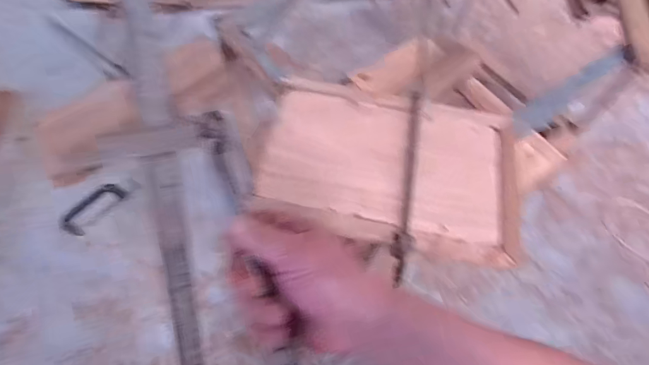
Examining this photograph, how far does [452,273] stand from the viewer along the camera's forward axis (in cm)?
139.4

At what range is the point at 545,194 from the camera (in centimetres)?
151.9

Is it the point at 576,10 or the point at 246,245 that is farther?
the point at 576,10

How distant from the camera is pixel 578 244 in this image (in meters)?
1.475

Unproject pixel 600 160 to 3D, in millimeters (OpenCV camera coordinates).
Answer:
(1161, -92, 1662)

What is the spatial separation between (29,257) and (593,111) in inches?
81.80

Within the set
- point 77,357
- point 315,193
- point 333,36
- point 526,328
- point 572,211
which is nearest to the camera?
point 315,193

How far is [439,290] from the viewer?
54.17 inches

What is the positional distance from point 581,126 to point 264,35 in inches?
56.97

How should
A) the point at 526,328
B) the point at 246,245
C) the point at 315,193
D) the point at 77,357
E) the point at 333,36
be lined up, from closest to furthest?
the point at 246,245, the point at 315,193, the point at 77,357, the point at 526,328, the point at 333,36

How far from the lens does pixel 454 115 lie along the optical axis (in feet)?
2.796

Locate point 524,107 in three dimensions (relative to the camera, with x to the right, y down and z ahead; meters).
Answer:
(0.781, -0.294, 1.540)

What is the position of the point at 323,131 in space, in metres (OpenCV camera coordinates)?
(-0.002, -0.100, 0.779)

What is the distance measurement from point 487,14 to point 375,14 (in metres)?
0.627

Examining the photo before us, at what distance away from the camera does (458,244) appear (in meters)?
0.713

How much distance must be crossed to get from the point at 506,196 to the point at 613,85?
101.2 cm

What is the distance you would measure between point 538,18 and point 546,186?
1.049 meters

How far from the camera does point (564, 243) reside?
1504 mm

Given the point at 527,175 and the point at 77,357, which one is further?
the point at 527,175

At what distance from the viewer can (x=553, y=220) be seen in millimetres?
1518

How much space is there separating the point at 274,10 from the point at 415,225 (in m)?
1.535

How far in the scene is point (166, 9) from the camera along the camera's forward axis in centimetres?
212.3

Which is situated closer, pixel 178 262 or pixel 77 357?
pixel 178 262
